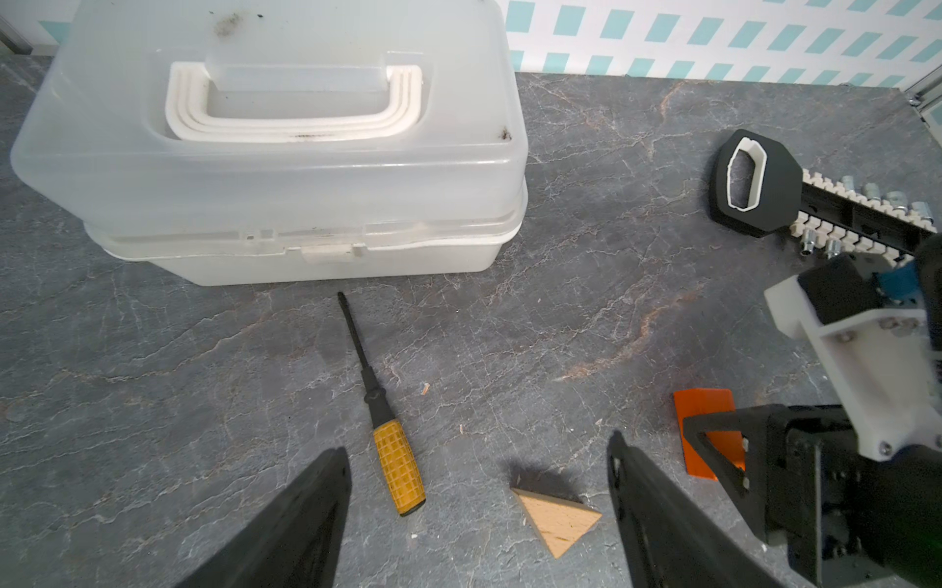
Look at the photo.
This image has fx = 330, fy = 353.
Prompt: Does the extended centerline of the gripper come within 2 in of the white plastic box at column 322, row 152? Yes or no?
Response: No.

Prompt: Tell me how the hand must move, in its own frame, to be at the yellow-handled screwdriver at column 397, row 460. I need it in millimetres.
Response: Left: 52 mm / down: 109 mm / forward: 85 mm.

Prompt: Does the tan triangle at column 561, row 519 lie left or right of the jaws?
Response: Right.

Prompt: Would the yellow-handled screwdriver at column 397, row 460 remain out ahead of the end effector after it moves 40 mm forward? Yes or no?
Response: Yes.

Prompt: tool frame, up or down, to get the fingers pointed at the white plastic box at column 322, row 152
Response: Up.

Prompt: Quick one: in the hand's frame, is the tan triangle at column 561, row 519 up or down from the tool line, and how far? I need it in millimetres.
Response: Down: 134 mm.

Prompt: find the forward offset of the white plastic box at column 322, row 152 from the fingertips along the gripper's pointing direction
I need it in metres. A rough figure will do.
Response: 0.12 m.

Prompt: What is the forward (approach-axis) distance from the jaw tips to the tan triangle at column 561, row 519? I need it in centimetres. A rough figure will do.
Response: 6 cm.

